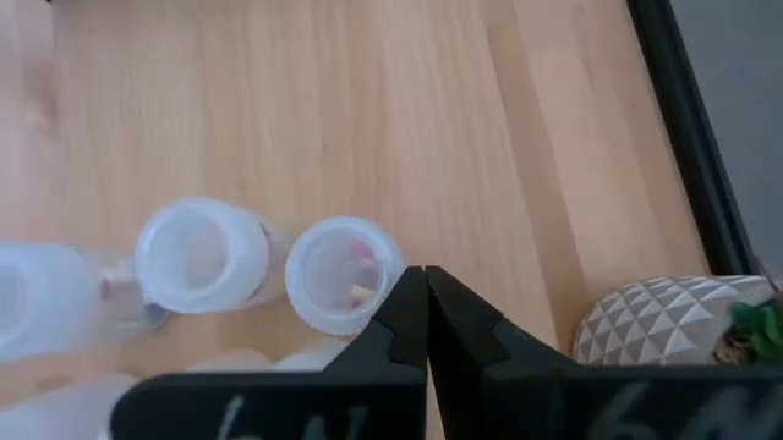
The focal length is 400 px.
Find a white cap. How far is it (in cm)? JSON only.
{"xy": [50, 287], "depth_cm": 10.6}
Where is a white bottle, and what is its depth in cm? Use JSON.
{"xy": [75, 306], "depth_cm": 11.3}
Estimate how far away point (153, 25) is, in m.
0.178
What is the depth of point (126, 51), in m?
0.176
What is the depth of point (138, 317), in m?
0.150
